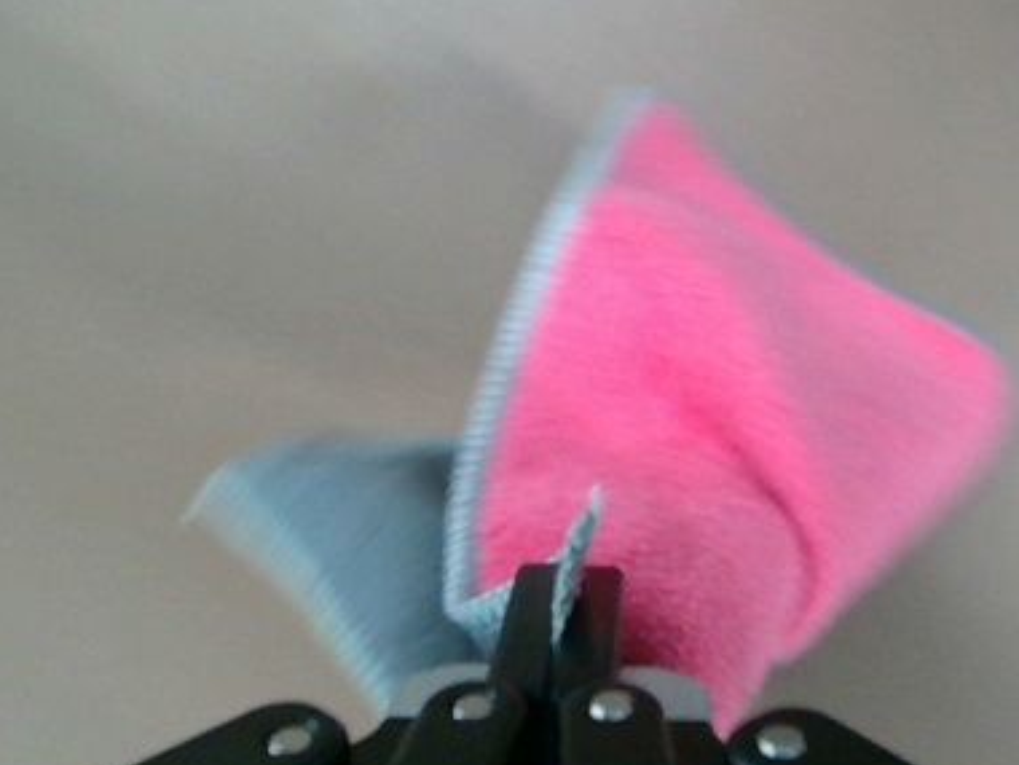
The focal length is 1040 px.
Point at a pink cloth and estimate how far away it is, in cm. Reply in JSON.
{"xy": [776, 422], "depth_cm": 20.8}
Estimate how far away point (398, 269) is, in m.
0.38
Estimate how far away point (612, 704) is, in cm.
11.7
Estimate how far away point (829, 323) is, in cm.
25.2
